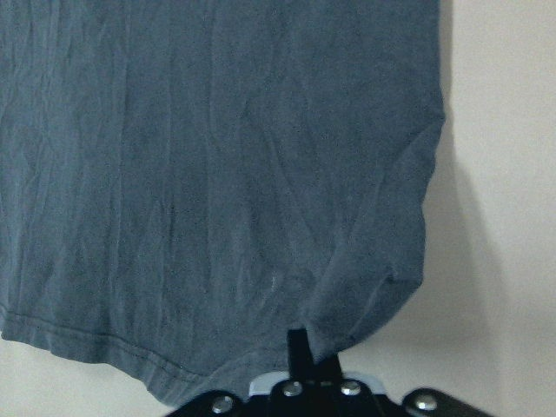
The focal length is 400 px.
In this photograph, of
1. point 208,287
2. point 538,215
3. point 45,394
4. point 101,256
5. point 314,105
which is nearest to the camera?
point 538,215

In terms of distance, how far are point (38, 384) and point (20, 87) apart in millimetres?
248

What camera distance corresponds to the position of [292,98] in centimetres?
21.3

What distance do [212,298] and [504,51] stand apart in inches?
7.74

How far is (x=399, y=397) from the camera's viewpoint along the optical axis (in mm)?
195

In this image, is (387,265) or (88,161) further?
(88,161)

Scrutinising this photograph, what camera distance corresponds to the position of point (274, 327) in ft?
0.71

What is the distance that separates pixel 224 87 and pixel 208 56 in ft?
0.07

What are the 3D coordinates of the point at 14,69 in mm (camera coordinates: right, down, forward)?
(-222, -115, 336)

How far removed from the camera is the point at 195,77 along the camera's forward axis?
24.1 centimetres

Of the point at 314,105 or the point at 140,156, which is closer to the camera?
the point at 314,105

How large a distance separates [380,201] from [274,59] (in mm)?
97

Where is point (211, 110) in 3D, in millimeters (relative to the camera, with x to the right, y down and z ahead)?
(-40, -56, 235)

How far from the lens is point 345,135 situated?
0.20 meters

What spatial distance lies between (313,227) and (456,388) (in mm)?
100

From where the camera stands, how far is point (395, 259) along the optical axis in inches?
6.78

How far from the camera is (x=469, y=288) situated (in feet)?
0.60

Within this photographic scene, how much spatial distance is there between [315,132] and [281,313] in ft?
0.32

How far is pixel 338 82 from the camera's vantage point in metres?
0.20

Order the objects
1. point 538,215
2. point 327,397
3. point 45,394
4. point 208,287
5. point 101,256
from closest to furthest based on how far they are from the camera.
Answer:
point 327,397, point 538,215, point 208,287, point 101,256, point 45,394

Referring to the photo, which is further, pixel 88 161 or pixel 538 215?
pixel 88 161

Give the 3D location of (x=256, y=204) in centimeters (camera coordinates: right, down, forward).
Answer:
(-1.3, -0.1, 22.4)

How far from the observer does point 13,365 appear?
35.2cm
